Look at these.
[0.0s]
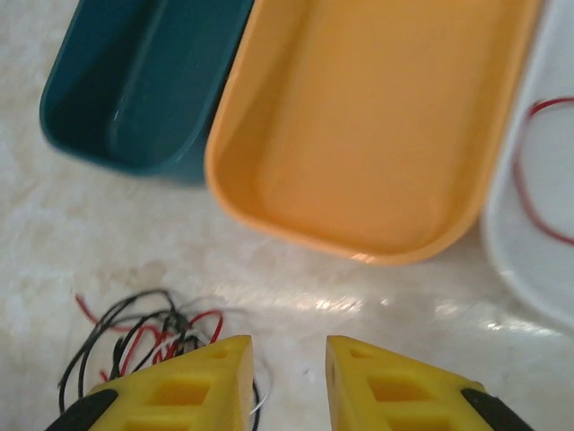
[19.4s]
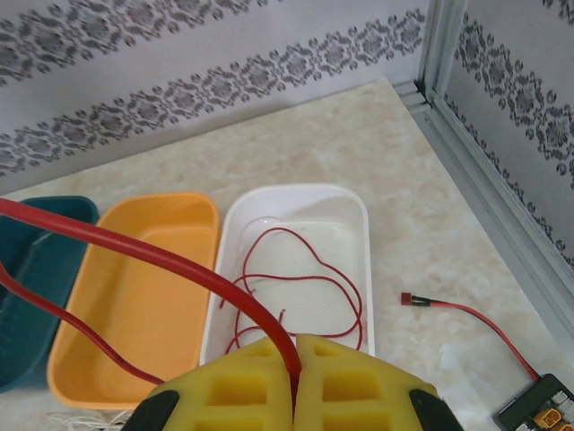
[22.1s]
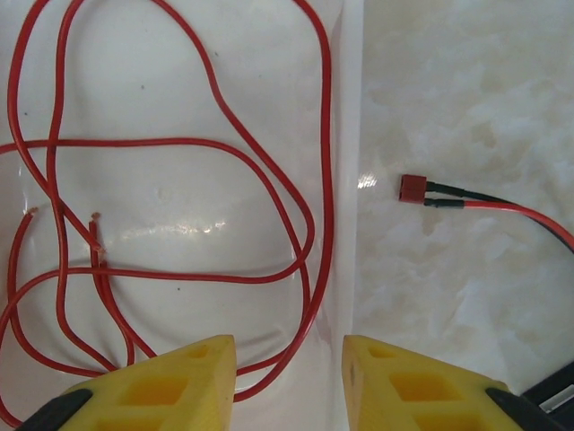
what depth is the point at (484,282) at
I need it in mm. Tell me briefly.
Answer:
The camera is 180 mm from the point at (484,282).
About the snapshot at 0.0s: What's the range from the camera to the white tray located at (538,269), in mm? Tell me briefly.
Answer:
The camera is 210 mm from the white tray located at (538,269).
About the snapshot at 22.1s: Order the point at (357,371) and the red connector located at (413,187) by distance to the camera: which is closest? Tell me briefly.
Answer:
That's the point at (357,371).
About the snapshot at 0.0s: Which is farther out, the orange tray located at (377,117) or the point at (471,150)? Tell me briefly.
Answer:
The orange tray located at (377,117) sits farther back.
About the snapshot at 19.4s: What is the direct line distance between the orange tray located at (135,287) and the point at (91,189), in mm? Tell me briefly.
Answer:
approx 216 mm
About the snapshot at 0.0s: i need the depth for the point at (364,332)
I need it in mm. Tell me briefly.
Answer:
The camera is 239 mm from the point at (364,332).
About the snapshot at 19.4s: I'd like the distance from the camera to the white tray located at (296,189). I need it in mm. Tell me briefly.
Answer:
Maybe 422 mm.
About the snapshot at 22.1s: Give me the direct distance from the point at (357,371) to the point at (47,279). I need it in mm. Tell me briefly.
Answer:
Close to 164 mm.
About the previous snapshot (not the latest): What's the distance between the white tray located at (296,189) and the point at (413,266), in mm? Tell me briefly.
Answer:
Roughly 164 mm.
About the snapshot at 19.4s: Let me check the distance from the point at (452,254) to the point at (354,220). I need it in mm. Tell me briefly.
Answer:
Around 121 mm, point to point.
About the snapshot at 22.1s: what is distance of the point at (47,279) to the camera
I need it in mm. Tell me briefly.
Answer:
The depth is 172 mm.
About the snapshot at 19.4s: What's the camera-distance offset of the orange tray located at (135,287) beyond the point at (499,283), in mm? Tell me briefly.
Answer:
Depth difference is 71 mm.
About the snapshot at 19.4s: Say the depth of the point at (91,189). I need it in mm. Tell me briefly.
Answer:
I'd estimate 570 mm.
